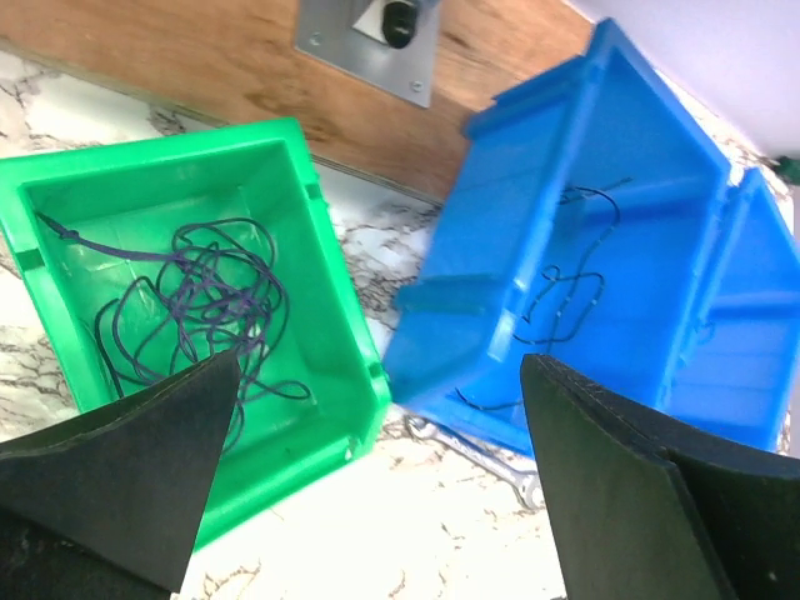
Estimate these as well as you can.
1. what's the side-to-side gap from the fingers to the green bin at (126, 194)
11.7 cm to the left.
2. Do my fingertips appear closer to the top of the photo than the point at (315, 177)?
No.
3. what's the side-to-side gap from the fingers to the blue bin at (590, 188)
15.8 cm to the right.
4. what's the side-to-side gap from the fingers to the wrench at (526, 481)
10.5 cm to the right.
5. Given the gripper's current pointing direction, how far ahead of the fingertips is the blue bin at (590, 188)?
24.4 cm.
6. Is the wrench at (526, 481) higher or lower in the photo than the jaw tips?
Lower.
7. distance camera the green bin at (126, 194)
21.6 cm.
